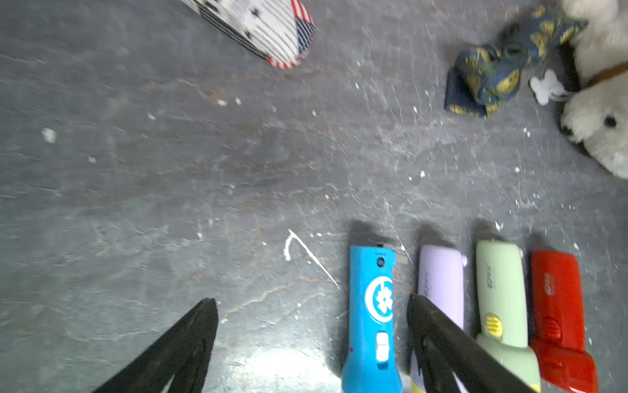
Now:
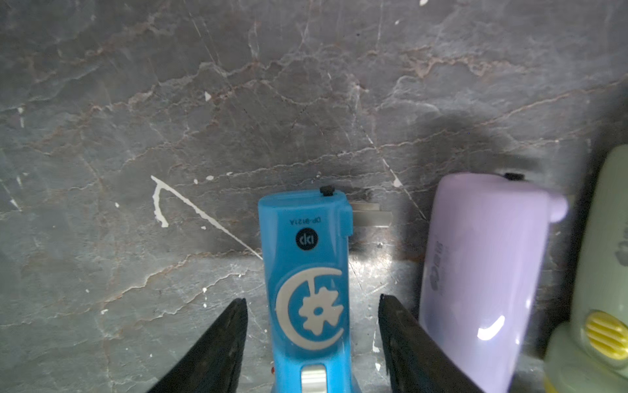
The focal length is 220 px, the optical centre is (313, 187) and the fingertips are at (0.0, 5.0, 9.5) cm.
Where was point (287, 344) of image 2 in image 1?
[372, 315]
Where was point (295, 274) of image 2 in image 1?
[376, 278]
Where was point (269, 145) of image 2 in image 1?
[350, 222]
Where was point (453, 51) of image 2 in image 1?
[420, 197]
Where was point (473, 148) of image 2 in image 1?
[430, 236]
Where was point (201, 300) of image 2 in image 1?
[295, 313]
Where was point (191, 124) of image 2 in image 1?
[316, 207]
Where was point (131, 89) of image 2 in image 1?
[293, 187]
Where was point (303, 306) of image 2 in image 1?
[378, 296]
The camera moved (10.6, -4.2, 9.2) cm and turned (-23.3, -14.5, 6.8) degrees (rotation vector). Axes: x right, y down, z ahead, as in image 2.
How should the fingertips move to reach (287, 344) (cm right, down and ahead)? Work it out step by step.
Same point in image 1: (372, 315)
Lens distortion: small
Without the rotation = (372, 315) rotated by (23.3, 14.5, -6.8) degrees = (435, 210)
Parallax in x = 435 − 287 = 148 px
Pixels from centre = 435 − 313 = 122 px
Depth = (focal length × move right − pixels from centre × move ahead) / parallax = (220 × 10.6 − 122 × 9.2) / 148 = (2332 − 1122.4) / 148 = 1209.6 / 148 = 8.2 cm
Right of the camera ≈ -1.0 cm
Down from the camera ≈ 5.5 cm
From the fingertips = (right, down, depth) − fingertips = (-1.0, 5.5, 8.2) − (0.0, 5.0, 9.5) = (-1.0, 0.5, -1.3) cm
Would the fingertips close on that exact spot? yes
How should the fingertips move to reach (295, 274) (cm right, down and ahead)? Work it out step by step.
Same point in image 1: (376, 278)
Lens distortion: small
Without the rotation = (376, 278) rotated by (23.3, 14.5, -6.8) degrees = (441, 177)
Parallax in x = 441 − 295 = 146 px
Pixels from centre = 441 − 313 = 128 px
Depth = (focal length × move right − pixels from centre × move ahead) / parallax = (220 × 10.6 − 128 × 9.2) / 146 = (2332 − 1177.6) / 146 = 1154.4 / 146 = 7.9 cm
Right of the camera ≈ -0.7 cm
Down from the camera ≈ 2.9 cm
From the fingertips = (right, down, depth) − fingertips = (-0.7, 2.9, 7.9) − (0.0, 5.0, 9.5) = (-0.7, -2.1, -1.6) cm
Would the fingertips close on that exact spot? no
